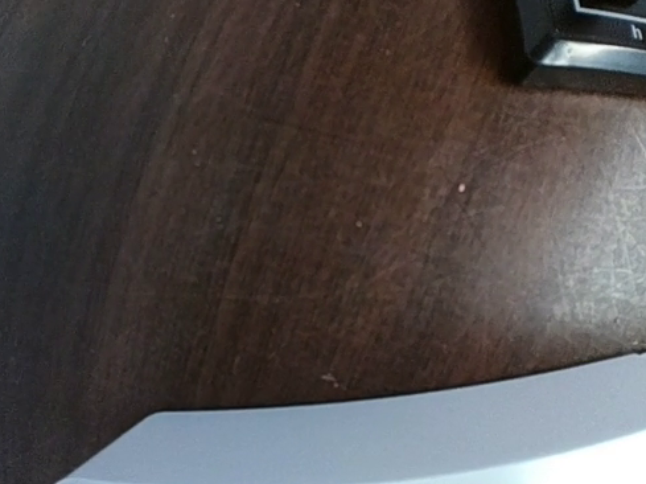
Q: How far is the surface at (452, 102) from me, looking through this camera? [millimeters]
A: Roughly 100 millimeters from the viewpoint.
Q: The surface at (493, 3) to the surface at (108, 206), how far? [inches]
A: I'd say 4.5 inches.
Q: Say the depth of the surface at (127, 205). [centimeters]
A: The camera is 10.7 centimeters from the surface at (127, 205).
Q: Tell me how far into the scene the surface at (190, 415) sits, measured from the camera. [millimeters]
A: It's about 101 millimeters away.
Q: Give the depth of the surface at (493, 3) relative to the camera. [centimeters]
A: 9.9 centimeters or so.
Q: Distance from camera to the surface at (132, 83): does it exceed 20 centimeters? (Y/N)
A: N
